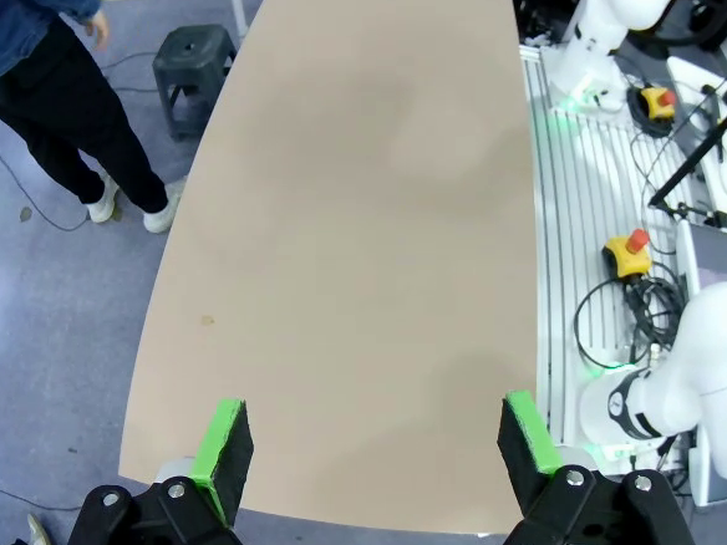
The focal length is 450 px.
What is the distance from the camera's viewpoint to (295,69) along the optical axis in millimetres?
832

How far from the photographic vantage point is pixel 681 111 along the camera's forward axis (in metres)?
0.997

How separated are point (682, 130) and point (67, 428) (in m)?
2.271

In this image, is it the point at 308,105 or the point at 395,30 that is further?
the point at 395,30

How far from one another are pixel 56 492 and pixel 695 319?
1951 mm

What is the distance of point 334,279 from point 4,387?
5.573 ft

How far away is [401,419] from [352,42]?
0.740 m

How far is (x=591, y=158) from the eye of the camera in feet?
3.126

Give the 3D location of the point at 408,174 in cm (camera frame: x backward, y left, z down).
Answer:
(-74.6, -7.6, -16.5)

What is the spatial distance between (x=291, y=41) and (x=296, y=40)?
11 millimetres

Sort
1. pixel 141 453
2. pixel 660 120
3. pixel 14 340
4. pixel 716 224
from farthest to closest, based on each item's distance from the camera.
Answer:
pixel 14 340, pixel 660 120, pixel 716 224, pixel 141 453

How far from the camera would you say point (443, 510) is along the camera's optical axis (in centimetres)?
55.5

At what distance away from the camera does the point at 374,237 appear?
27.64 inches

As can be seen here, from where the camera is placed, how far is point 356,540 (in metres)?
1.312

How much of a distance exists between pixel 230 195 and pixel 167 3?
7.641ft

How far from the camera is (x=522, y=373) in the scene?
0.628 metres

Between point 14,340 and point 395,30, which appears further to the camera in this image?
point 14,340

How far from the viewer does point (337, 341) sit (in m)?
0.640

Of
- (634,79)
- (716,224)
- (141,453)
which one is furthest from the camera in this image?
(634,79)

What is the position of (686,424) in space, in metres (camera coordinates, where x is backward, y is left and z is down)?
(-0.489, -0.450, 0.211)

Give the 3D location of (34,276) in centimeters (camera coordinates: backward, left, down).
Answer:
(-158.7, 142.3, 1.0)

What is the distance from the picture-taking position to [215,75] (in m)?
1.529
